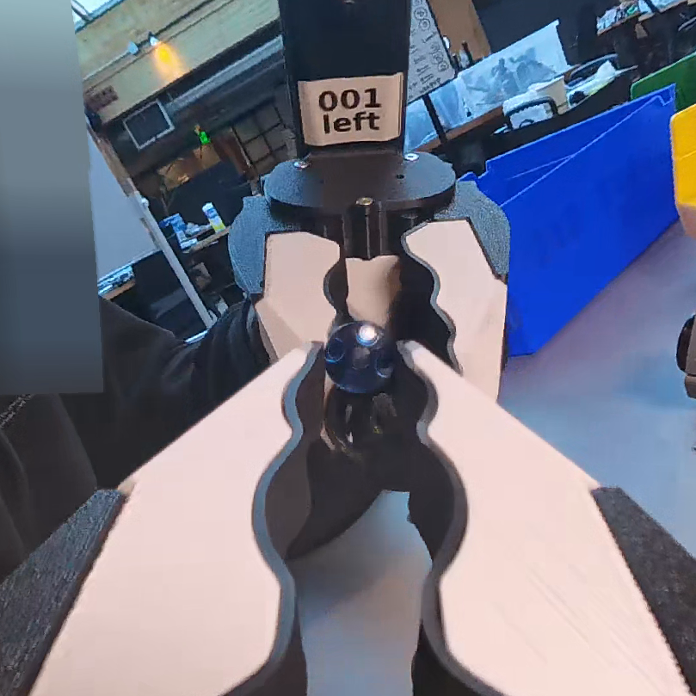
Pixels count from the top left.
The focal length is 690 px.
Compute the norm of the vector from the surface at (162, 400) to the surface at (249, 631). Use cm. 37.7
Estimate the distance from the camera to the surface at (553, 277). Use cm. 49.5
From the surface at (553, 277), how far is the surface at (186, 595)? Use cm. 45.6
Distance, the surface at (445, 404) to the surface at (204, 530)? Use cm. 4.5
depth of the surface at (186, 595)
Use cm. 7.6
